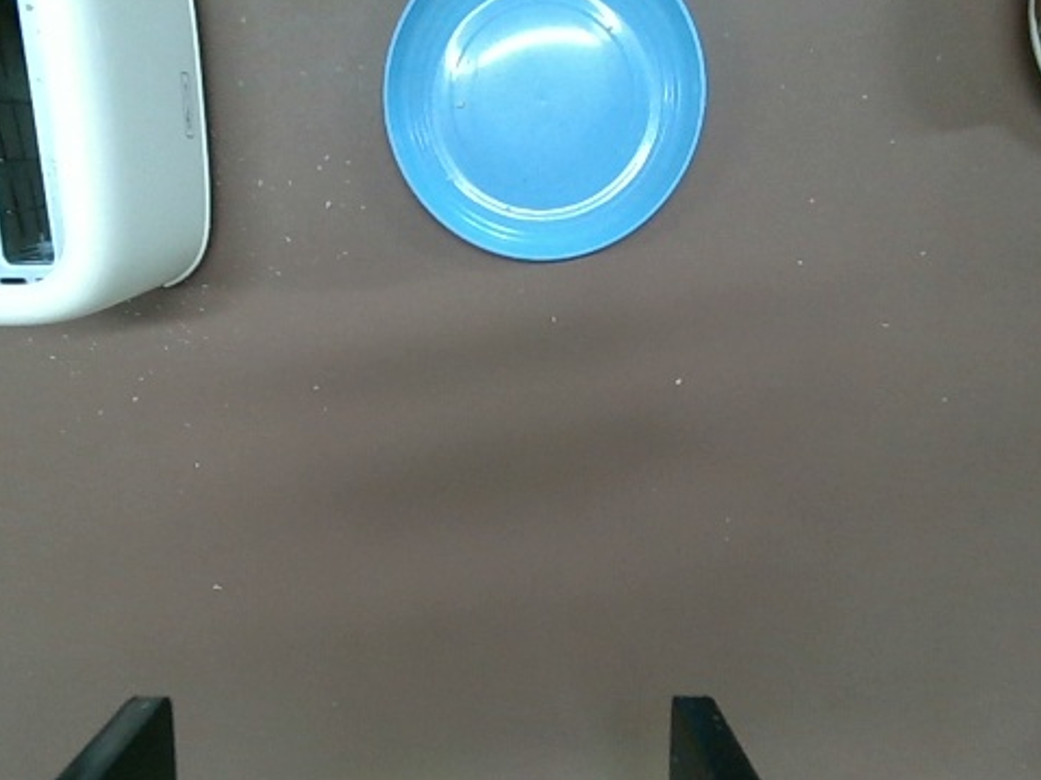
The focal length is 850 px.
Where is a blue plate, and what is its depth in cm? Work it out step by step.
Pixel: (546, 83)
Edge pixels: (403, 20), (687, 162)
Size in pixels = √((687 − 403)² + (162 − 20)²) = 318 px
Physical size ≈ 19.5 cm
Depth = focal length × physical size ÷ size in pixels = 850 × 19.5 ÷ 318 = 52.1 cm
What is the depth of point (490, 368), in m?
0.595
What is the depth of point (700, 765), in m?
0.127
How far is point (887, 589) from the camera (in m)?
0.645
